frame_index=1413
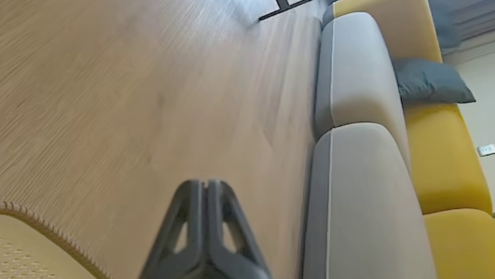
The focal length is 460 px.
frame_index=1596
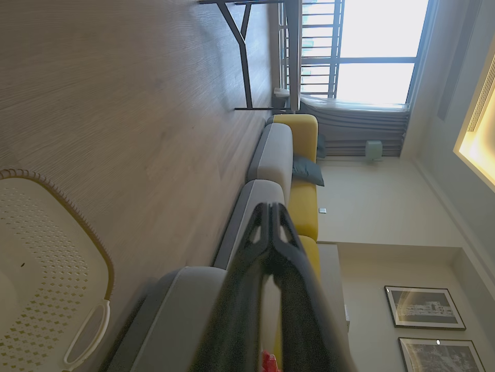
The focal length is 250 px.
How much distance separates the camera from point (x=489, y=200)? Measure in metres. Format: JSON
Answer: {"value_m": 2.14}
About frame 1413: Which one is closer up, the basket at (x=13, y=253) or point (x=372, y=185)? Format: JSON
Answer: {"value": "basket at (x=13, y=253)"}
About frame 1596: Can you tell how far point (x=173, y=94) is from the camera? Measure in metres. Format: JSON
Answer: {"value_m": 1.00}
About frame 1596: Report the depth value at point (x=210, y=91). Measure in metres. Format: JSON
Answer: {"value_m": 1.35}
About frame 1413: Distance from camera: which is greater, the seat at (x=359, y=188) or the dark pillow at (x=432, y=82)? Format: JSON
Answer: {"value": "dark pillow"}
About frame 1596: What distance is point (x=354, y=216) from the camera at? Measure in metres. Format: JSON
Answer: {"value_m": 2.83}
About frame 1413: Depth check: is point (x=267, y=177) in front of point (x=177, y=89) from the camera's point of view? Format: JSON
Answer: {"value": false}
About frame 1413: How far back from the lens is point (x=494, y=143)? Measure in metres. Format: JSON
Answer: {"value_m": 2.81}
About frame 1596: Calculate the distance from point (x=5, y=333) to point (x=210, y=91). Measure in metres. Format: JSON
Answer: {"value_m": 1.19}
